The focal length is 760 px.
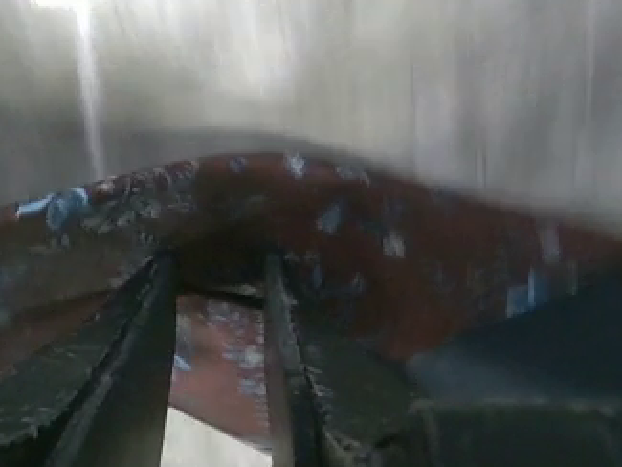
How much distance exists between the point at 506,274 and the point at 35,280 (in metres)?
0.094

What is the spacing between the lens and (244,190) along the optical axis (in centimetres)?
14.0

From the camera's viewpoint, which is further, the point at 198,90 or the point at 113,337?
the point at 198,90

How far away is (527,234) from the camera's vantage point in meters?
0.132

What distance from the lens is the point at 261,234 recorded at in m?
0.143

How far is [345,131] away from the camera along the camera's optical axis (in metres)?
0.135

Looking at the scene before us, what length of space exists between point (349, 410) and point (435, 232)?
6.3 centimetres

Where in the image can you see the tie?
[441, 245]

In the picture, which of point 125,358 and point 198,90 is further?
point 198,90

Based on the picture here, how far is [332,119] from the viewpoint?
135 millimetres

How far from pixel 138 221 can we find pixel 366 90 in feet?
0.168

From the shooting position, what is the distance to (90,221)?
0.147m

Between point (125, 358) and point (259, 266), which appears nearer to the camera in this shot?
point (125, 358)

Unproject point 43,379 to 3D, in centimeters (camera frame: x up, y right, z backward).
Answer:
(-1.7, -3.1, -8.5)

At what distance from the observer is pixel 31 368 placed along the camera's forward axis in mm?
90

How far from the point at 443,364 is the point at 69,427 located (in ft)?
0.290

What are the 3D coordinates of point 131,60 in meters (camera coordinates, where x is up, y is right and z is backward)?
(0.033, -0.035, -0.141)

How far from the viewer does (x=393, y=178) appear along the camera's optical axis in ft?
0.446
